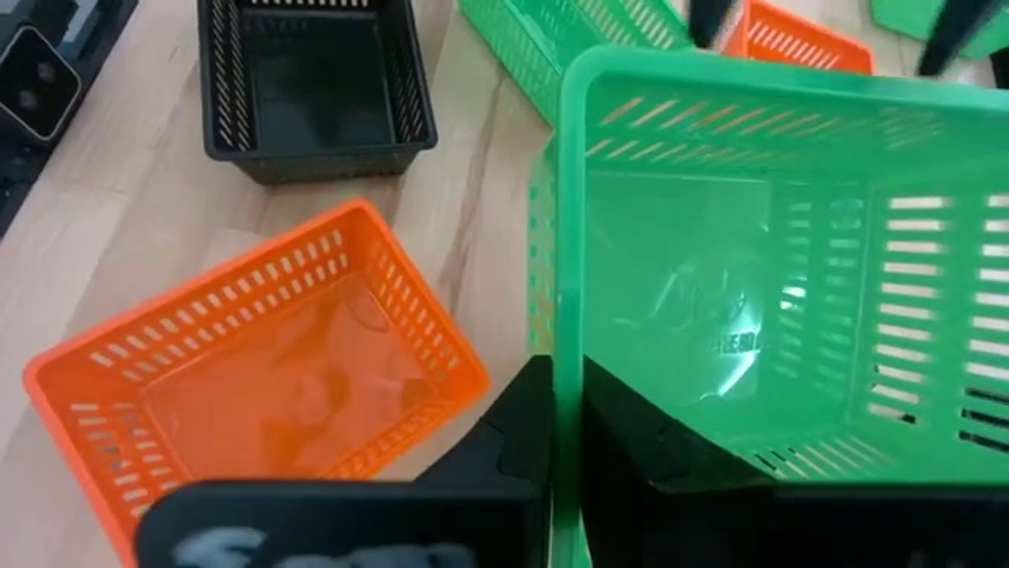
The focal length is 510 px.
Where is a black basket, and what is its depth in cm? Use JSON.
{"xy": [317, 100], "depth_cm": 31.9}
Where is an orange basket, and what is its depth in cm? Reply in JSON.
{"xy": [292, 368], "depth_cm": 26.7}
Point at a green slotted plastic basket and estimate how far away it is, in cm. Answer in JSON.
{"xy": [768, 199], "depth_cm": 16.8}
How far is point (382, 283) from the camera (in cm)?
27.3
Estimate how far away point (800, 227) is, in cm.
17.0
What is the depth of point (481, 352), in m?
0.294
